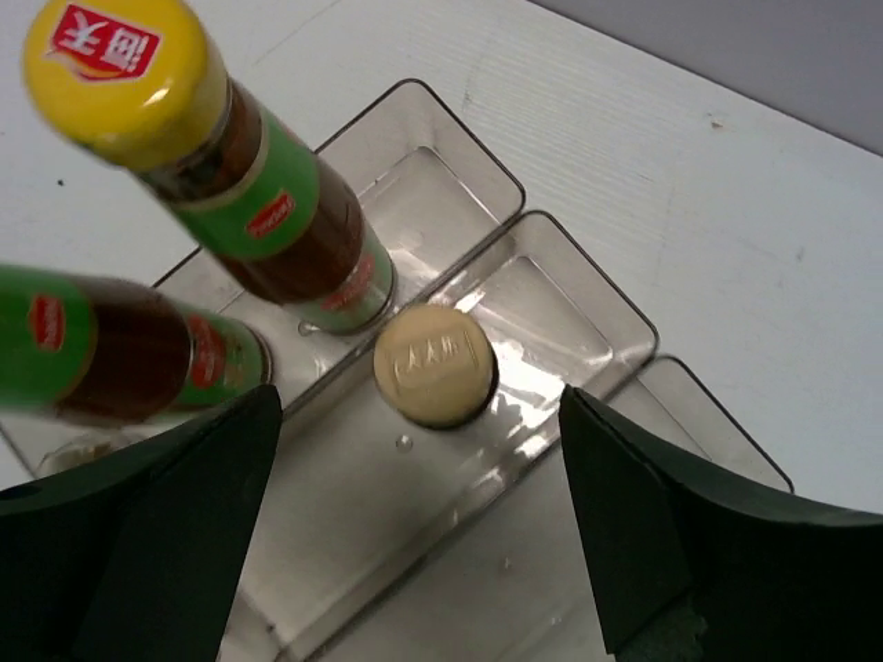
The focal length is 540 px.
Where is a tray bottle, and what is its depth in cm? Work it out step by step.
Position in the image: (435, 363)
Edges: (394, 407), (478, 323)
Apparent size = sqrt((478 - 394)**2 + (407 - 323)**2) = 119 px
Physical size ~ 2.7 cm
Distance = focal length * physical size / apparent size = 540 * 2.7 / 119 = 12.3 cm
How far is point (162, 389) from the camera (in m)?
0.18
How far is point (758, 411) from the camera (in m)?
0.27
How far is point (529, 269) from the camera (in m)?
0.28
